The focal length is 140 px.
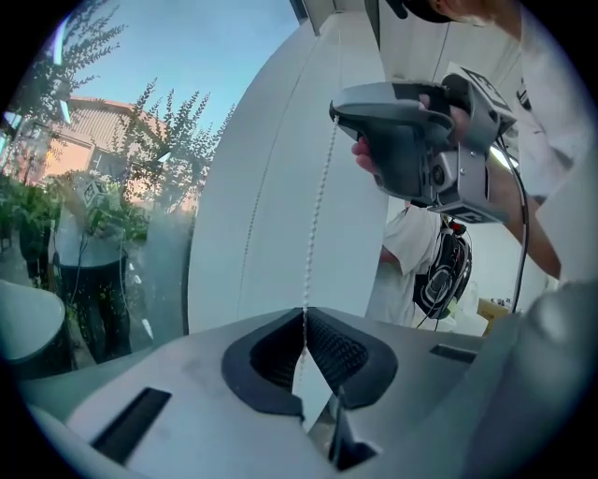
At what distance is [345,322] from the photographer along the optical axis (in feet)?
0.241

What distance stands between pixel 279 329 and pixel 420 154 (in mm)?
189

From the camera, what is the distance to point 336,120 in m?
0.110

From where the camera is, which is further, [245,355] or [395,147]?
[395,147]

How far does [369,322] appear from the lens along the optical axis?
0.070 m

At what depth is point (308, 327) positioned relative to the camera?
9.1 centimetres

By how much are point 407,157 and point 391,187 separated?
0.035 m

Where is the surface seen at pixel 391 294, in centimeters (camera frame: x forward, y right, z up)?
(48.1, 35.3, -22.3)

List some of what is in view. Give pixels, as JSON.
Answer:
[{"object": "bead chain", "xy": [316, 214]}]

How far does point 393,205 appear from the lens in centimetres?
47.7

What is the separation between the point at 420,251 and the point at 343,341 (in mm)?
554

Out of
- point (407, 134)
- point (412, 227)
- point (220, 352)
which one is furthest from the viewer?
point (412, 227)

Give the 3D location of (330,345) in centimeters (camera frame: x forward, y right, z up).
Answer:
(7.0, 1.7, -6.3)

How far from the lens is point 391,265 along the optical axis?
1.612ft

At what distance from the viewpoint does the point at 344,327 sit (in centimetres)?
6.8

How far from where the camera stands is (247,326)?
71 mm

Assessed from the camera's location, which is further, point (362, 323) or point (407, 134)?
point (407, 134)

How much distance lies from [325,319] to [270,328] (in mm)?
33
